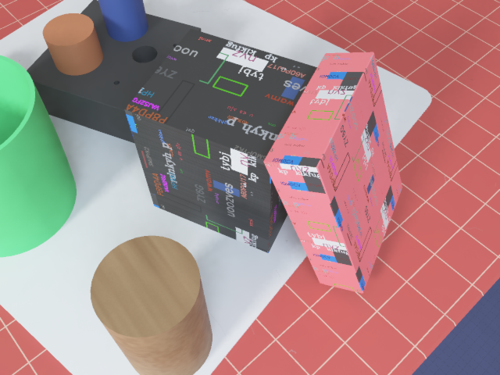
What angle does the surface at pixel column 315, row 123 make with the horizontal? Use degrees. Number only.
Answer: 21
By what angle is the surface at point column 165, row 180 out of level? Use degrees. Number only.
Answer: 90
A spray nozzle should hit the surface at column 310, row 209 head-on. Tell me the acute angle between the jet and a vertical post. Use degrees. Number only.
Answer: 90
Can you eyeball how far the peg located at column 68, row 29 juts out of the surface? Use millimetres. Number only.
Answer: 27
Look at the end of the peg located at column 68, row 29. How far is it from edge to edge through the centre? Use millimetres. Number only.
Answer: 35
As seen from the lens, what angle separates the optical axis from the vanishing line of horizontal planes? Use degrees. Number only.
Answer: 55
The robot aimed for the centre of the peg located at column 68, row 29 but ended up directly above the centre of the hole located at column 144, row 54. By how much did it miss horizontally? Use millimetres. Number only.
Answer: 48
